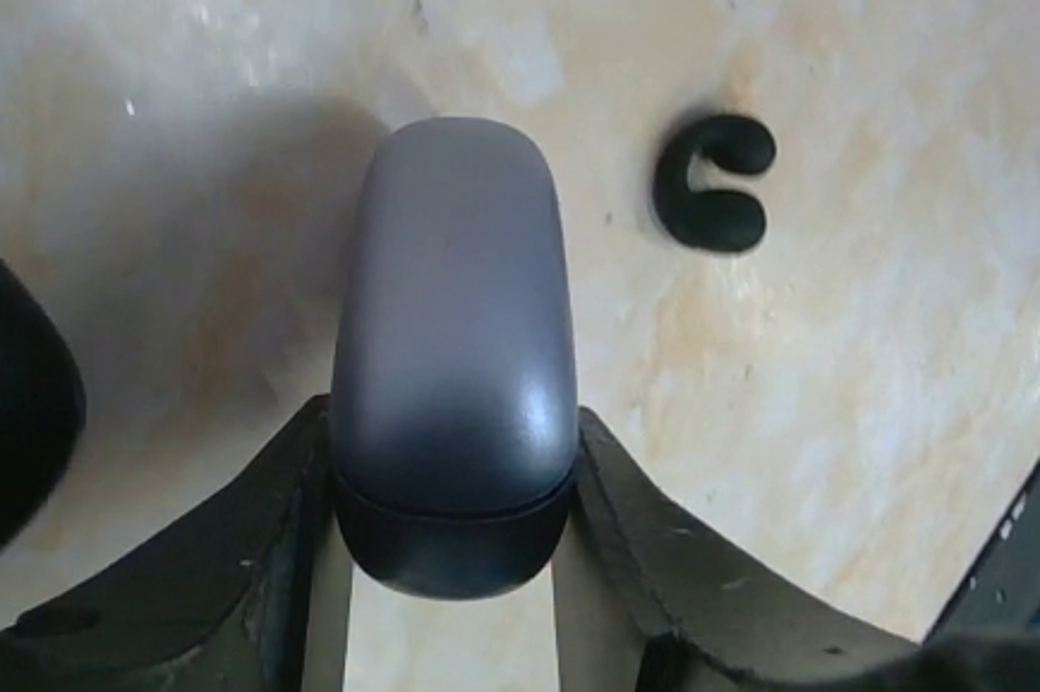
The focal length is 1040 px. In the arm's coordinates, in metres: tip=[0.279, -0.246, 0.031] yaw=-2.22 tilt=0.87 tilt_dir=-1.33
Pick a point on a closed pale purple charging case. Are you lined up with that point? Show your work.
Closed pale purple charging case: at (454, 346)
Spot straight below the gripper: (379, 398)
Error right in the image ≈ -0.024 m (measured parallel to the ground, though from here the point appears right of the landing spot)
Error up in the image ≈ 0.025 m
Image right, in the arm's axes = (cos(yaw), sin(yaw)) = (cos(-2.22), sin(-2.22)) = (-0.605, -0.797)
Image up, in the arm's axes = (-sin(yaw), cos(yaw)) = (0.797, -0.605)
Move = error right · image right + error up · image up = -0.024 · (-0.605, -0.797) + 0.025 · (0.797, -0.605) = (0.034, 0.004) m
Target = tip + move = (0.279, -0.246) + (0.034, 0.004) = (0.313, -0.242) m
Distance to move = √(0.034² + 0.004²) = 0.034 m
Lined up (within 0.02 m)? 0.034 ≥ 0.02, so no
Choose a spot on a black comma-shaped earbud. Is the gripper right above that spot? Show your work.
Black comma-shaped earbud: at (712, 183)
Spot straight below the gripper: (379, 398)
Error right in the image ≈ 0.075 m
Error up in the image ≈ 0.030 m
Image right, in the arm's axes = (cos(yaw), sin(yaw)) = (cos(-2.22), sin(-2.22)) = (-0.605, -0.797)
Image up, in the arm's axes = (-sin(yaw), cos(yaw)) = (0.797, -0.605)
Move = error right · image right + error up · image up = 0.075 · (-0.605, -0.797) + 0.030 · (0.797, -0.605) = (-0.021, -0.078) m
Target = tip + move = (0.279, -0.246) + (-0.021, -0.078) = (0.258, -0.324) m
Distance to move = √((-0.021)² + (-0.078)²) = 0.081 m
Lined up (within 0.02 m)? 0.081 ≥ 0.02, so no
